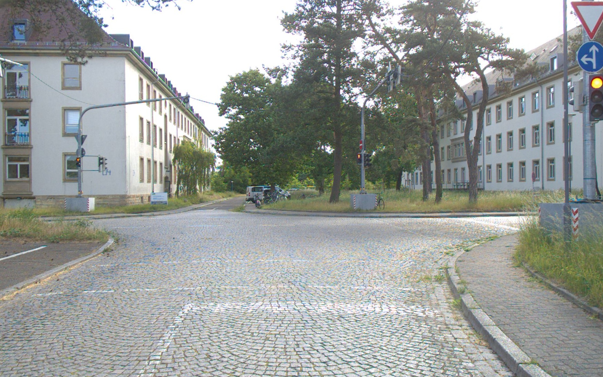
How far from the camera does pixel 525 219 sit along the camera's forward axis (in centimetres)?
1118

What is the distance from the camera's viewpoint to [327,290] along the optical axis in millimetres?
7991

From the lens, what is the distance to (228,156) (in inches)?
2000

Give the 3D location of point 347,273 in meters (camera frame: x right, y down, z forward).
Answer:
(0.84, 1.47, 9.56)

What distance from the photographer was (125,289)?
8.31 meters

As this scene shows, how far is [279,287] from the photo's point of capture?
8.22 metres

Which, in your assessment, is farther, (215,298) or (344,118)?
(344,118)

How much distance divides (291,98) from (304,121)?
1.76 meters

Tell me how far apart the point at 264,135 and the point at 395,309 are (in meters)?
46.5

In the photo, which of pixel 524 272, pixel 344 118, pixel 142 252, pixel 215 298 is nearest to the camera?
pixel 215 298

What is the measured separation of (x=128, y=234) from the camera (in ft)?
60.2

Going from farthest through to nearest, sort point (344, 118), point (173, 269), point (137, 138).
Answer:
1. point (137, 138)
2. point (344, 118)
3. point (173, 269)

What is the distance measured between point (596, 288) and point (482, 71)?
987 inches

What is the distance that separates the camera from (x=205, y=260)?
1125cm

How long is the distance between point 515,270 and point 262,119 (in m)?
41.2

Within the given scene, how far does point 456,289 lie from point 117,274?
19.9 feet

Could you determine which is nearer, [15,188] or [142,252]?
[142,252]

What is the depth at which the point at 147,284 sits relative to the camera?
8.73m

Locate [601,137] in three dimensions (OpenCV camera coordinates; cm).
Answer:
(2588, -414, 4527)

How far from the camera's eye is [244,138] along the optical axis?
4902cm

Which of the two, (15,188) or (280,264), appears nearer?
(280,264)

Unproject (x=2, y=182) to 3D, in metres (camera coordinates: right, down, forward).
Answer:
(-23.56, -0.44, 41.61)

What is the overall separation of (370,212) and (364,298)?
23.8 m
